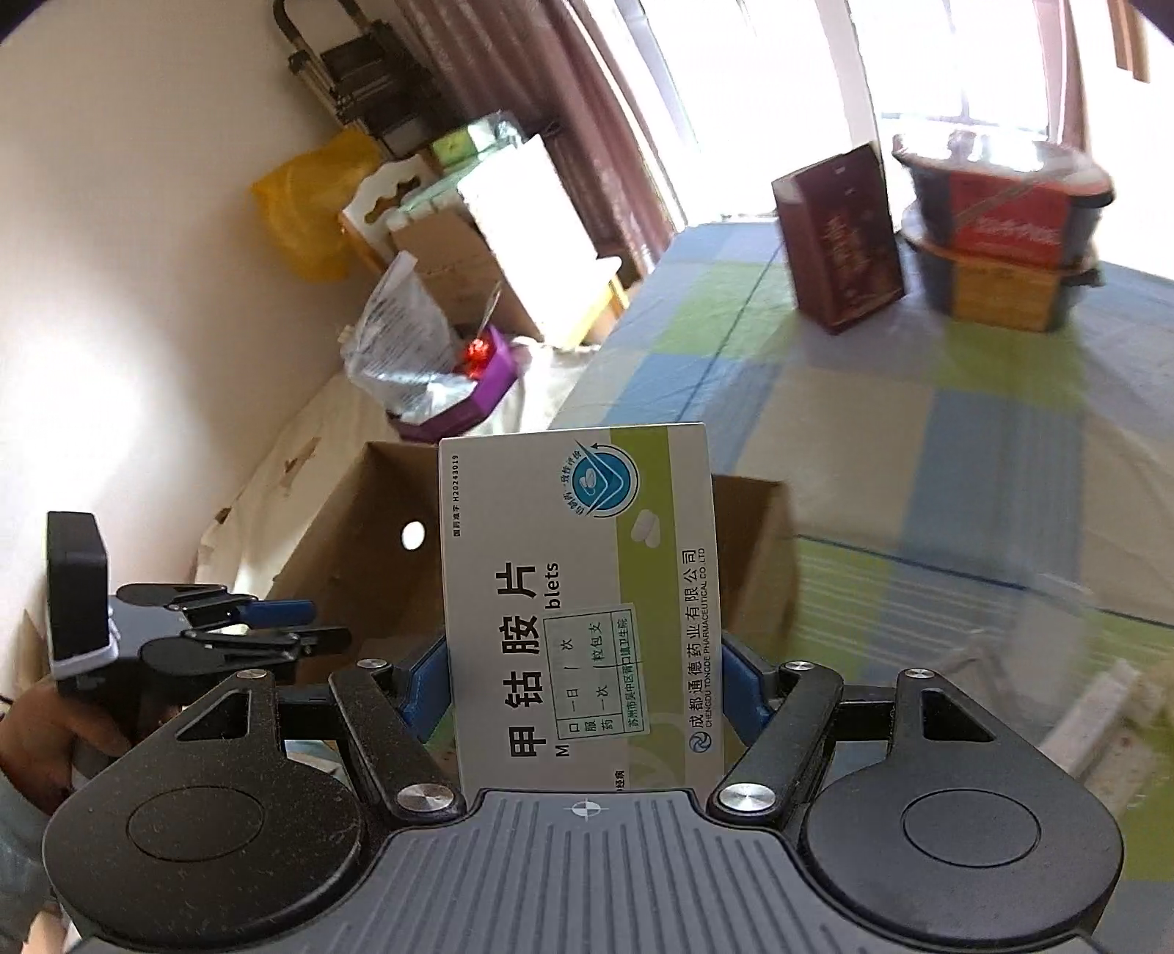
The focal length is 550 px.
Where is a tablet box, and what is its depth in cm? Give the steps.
Location: (579, 587)
Edges: (444, 623), (720, 608)
Span in pixels = √((720 - 444)² + (623 - 608)²) = 276 px
True span ≈ 6.2 cm
Depth = focal length × true span / span in pixels = 550 × 6.2 / 276 = 12.4 cm
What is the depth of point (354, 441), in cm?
124.6
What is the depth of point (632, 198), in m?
1.41
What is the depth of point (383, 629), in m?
0.45
